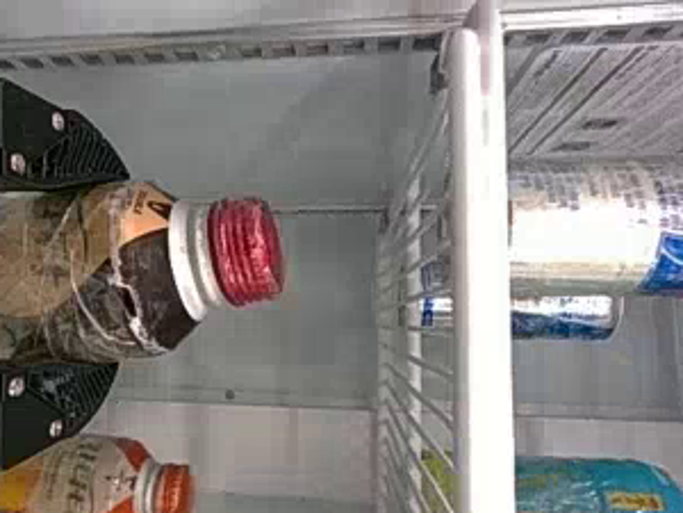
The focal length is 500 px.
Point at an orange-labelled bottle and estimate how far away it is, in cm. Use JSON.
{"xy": [92, 484], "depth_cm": 32.4}
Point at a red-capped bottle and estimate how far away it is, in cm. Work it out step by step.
Location: (85, 274)
Edge pixels: (76, 190), (98, 362)
Size in the image = √((98 - 76)² + (362 - 190)²) = 173 px
True size ≈ 5.1 cm
Depth = focal length · true size / size in the image = 500 · 5.1 / 173 = 14.7 cm
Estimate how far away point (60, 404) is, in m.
0.137
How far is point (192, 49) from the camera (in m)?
0.206
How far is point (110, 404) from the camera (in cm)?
50.1
